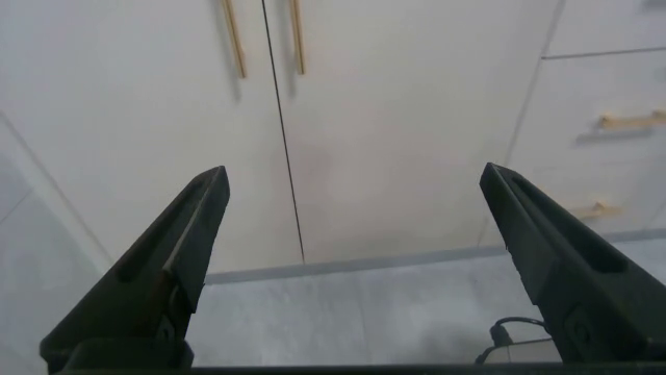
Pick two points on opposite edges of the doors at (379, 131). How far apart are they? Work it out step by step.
True size ~ 40.2 cm
Edge pixels: (289, 131), (512, 131)
Apparent size = 512 - 289 = 223 px
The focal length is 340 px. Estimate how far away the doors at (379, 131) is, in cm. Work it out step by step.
Depth = focal length * true size / apparent size = 340 * 40.2 / 223 = 61.3 cm
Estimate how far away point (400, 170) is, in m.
0.643
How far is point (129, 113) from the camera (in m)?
0.505
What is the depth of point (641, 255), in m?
0.912
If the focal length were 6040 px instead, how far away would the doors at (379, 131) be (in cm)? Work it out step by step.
Depth = focal length * true size / apparent size = 6040 * 40.2 / 223 = 1088.8 cm
